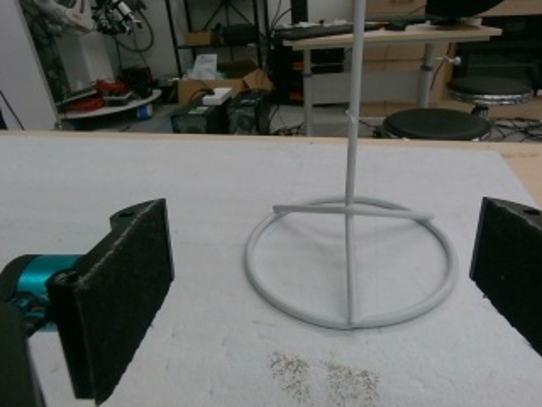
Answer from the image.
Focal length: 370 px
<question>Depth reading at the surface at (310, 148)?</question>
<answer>409 mm</answer>
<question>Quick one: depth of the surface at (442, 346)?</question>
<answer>177 mm</answer>
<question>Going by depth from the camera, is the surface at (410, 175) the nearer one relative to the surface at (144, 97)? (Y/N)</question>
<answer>Y</answer>
